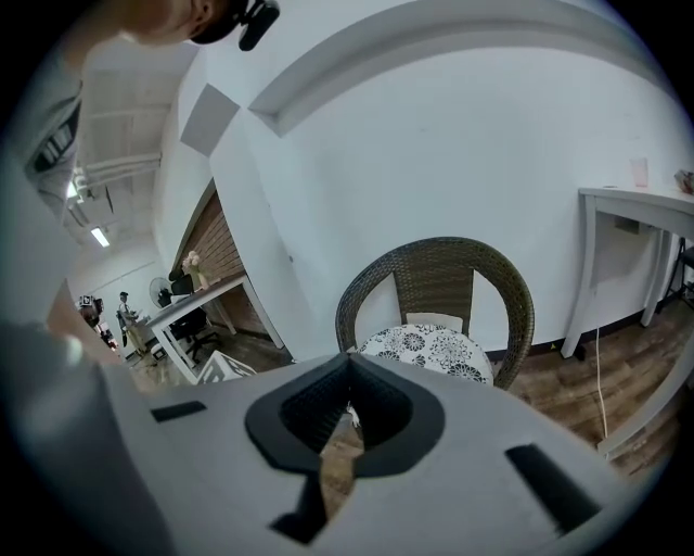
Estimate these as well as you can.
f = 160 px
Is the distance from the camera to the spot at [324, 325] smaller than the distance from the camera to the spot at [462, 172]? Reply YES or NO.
NO
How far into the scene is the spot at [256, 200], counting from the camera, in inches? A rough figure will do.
24 inches
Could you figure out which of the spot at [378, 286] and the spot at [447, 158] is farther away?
the spot at [378, 286]
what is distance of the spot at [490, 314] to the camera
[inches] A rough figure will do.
21 inches
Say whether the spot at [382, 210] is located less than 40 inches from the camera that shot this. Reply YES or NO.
YES
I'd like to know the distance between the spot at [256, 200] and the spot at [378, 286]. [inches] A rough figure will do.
25 inches
